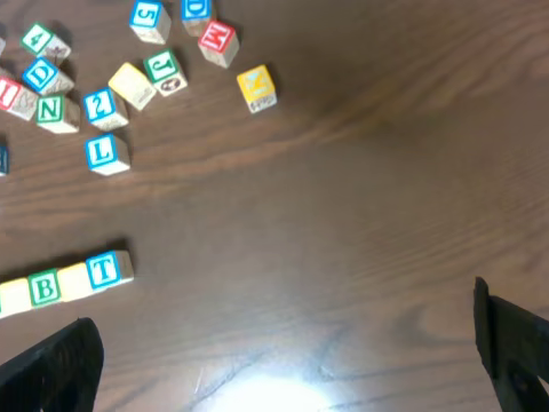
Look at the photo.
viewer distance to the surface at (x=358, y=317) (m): 0.353
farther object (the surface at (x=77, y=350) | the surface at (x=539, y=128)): surface at (x=539, y=128)
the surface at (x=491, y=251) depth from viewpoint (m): 0.350
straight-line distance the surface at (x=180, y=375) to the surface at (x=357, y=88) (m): 0.339
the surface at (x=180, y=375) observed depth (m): 0.361
